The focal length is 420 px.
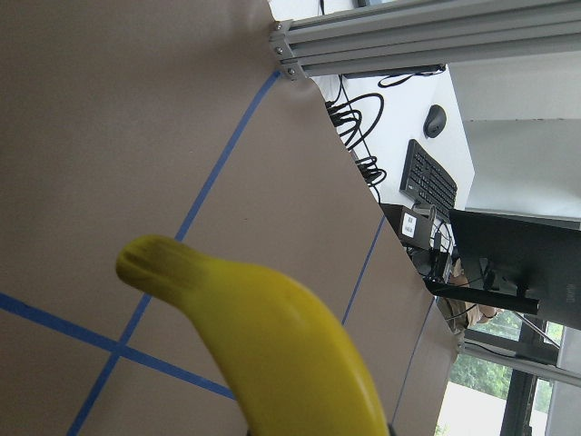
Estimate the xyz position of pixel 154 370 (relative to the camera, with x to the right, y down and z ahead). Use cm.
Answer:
(-13.7, 15.2, 42.7)

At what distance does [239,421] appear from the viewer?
54.2 centimetres

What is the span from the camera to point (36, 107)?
1.027 ft

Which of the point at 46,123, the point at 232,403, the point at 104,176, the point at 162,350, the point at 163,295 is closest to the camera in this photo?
the point at 163,295

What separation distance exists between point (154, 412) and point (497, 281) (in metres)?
1.027

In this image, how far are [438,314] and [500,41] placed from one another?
3.043 ft

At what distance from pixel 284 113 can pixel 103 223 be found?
273mm

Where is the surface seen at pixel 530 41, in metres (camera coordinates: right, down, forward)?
(0.214, -0.159, 0.373)

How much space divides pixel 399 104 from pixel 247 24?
2.226 ft

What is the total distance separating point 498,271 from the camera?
3.690 feet

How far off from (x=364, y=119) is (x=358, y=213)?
0.946 feet

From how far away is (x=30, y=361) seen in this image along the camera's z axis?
330 mm

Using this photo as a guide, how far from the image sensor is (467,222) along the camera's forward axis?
102.7 centimetres

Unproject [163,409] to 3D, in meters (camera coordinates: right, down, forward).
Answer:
(-0.133, 0.199, 0.442)

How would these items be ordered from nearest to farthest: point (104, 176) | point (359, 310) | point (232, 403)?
1. point (104, 176)
2. point (232, 403)
3. point (359, 310)

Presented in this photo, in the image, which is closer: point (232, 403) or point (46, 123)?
point (46, 123)

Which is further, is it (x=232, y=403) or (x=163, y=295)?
(x=232, y=403)

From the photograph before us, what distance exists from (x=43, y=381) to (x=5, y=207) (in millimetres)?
145

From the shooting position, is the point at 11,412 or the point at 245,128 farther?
the point at 245,128

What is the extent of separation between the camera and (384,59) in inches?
17.93

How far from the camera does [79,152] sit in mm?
342

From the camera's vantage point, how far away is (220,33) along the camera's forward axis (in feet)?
1.453

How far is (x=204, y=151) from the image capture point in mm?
445
